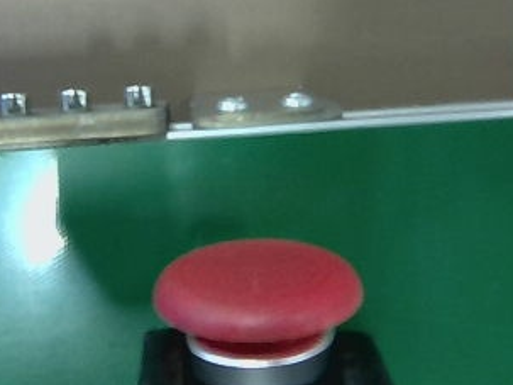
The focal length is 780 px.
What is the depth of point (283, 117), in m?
0.176
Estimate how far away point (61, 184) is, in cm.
17.4
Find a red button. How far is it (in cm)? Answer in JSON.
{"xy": [251, 297], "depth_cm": 14.6}
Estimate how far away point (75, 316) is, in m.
0.178
